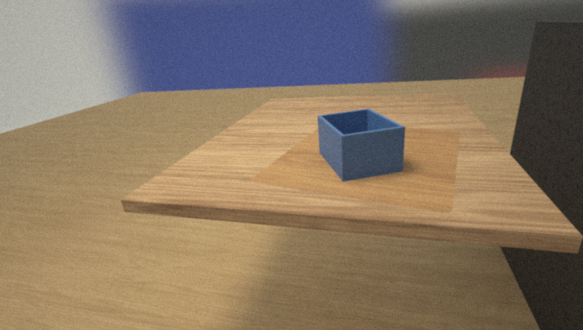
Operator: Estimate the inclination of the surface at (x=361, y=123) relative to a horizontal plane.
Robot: 90 degrees
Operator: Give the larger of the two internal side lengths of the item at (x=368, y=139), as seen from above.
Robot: 14.5 centimetres
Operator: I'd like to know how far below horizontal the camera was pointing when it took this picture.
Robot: 23 degrees
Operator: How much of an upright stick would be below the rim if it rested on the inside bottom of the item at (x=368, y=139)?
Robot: 8.3 centimetres
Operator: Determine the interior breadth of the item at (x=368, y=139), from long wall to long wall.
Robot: 10.8 centimetres
